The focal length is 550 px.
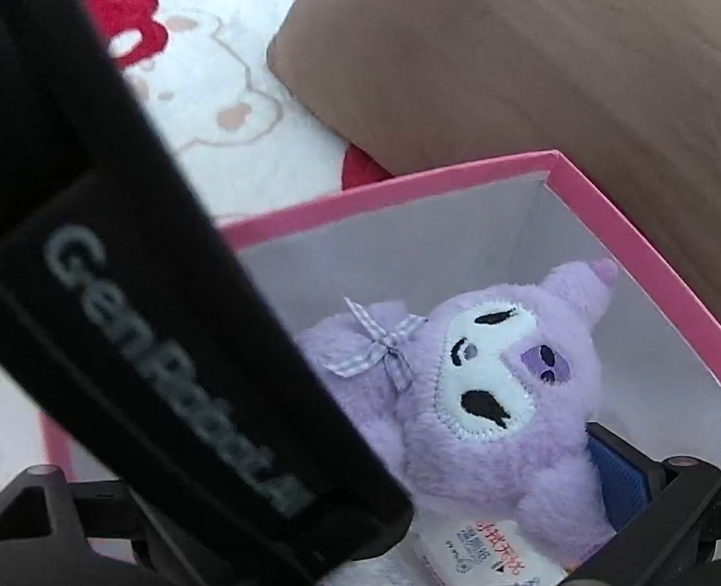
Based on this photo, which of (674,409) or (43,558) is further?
(674,409)

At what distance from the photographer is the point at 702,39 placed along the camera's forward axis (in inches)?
7.63

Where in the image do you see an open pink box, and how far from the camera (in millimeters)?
(689, 298), 186 millimeters

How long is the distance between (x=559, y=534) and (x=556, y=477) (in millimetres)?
14

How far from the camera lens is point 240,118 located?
396 mm

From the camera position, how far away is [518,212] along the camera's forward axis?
245 mm

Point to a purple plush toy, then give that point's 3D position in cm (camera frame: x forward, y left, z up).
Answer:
(486, 388), at (12.9, -3.0, -2.3)

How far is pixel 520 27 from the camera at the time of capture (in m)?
0.272

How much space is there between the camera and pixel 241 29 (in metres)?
0.474

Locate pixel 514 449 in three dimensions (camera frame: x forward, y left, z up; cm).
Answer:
(12.3, -3.5, -3.7)

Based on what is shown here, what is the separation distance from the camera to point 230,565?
63 millimetres

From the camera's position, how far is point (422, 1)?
1.095 feet

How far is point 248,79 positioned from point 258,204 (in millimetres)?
151

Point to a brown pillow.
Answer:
(651,13)

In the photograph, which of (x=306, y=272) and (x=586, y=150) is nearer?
(x=306, y=272)

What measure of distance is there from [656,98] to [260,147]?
10.17 inches

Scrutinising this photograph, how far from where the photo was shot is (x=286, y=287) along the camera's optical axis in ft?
0.726

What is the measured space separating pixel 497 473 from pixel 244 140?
31.8 centimetres

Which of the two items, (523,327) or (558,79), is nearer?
(523,327)

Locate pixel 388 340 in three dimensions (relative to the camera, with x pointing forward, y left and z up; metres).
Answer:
(0.139, -0.007, -0.012)
